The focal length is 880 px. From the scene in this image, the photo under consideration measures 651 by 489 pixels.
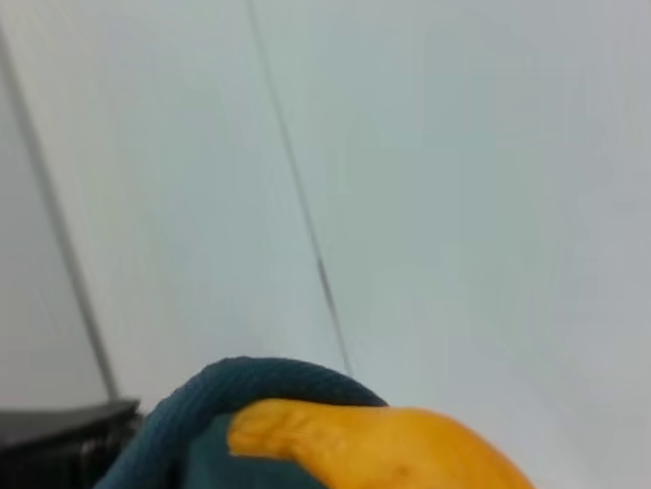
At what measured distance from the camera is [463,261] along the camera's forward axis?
0.614 m

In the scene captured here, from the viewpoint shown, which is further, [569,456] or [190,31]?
[190,31]

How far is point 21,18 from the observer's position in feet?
3.846

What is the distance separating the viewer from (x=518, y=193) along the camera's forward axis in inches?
21.62

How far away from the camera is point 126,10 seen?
904mm

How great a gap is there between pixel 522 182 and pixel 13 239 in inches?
38.70

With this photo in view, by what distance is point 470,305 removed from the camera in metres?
0.624

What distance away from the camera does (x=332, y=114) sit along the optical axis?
677mm

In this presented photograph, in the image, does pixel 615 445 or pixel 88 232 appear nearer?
pixel 615 445

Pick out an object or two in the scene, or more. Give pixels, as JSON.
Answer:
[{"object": "bag", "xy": [170, 454]}]

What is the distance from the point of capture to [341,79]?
653 millimetres

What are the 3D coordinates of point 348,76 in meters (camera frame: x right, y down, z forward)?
(0.017, -0.123, 0.645)

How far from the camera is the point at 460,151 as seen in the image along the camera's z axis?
0.577 meters

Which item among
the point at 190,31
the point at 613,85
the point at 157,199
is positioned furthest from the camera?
the point at 157,199

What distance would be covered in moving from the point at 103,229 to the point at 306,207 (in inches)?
20.43

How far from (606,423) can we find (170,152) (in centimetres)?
54.8

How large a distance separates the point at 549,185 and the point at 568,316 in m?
0.086

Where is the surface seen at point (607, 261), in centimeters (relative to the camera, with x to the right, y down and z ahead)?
(16.2, 1.0, 51.2)
